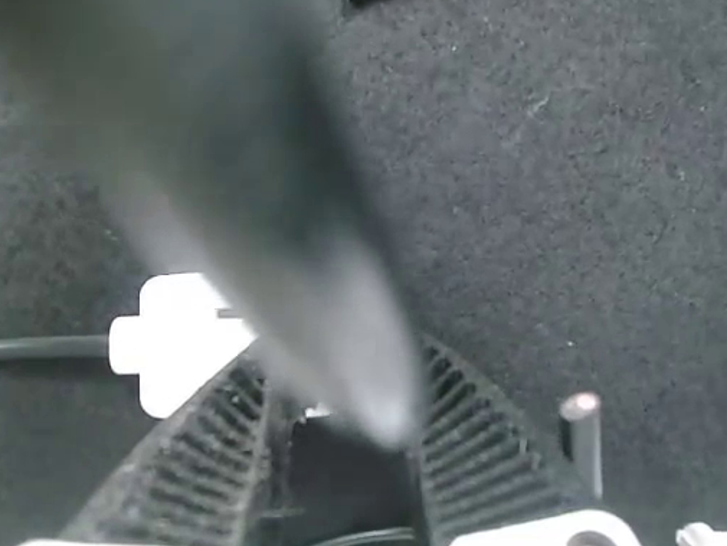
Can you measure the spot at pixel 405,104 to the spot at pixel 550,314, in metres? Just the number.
0.058

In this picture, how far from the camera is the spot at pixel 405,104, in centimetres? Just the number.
14.7

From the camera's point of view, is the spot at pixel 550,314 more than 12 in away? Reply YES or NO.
NO

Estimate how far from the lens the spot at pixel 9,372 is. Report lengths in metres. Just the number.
0.144

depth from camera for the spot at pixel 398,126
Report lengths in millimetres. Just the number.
147

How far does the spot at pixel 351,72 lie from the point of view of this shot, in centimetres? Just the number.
14.7

